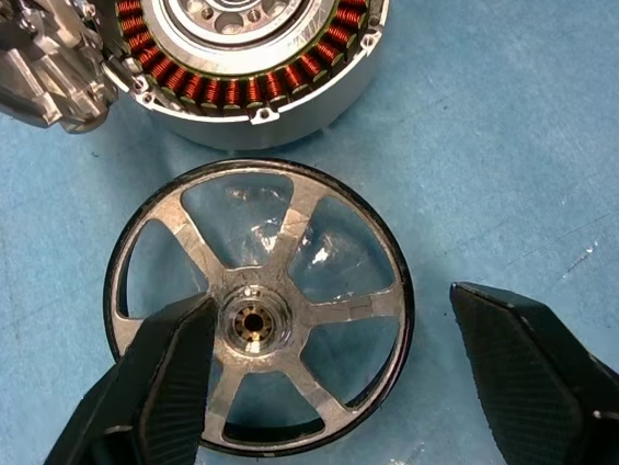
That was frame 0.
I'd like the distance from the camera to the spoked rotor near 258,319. 10.9 cm
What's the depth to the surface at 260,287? 11.1 cm
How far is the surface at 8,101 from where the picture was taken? 7.1 cm
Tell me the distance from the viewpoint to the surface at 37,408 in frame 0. 14.0 cm
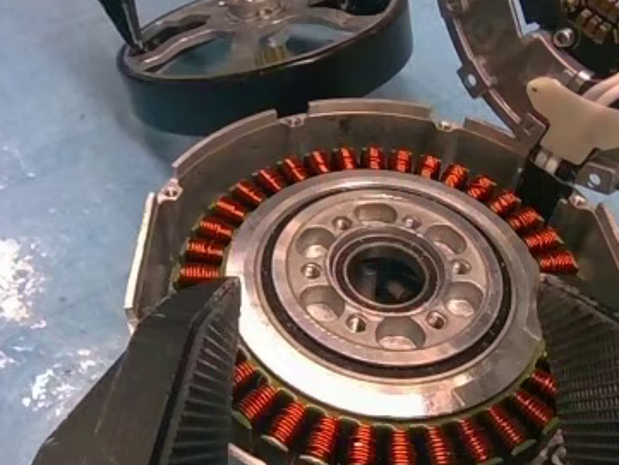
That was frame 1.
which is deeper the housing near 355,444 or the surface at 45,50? the surface at 45,50
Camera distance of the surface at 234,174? 15.0 cm
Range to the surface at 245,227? 13.6 cm
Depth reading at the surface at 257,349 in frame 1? 11.7 cm
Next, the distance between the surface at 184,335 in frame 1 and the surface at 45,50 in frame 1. 18.0 cm
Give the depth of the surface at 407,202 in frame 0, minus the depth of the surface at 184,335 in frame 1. 6.0 cm
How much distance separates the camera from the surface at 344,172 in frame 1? 14.7 cm
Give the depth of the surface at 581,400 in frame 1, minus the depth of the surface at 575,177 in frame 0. -4.8 cm
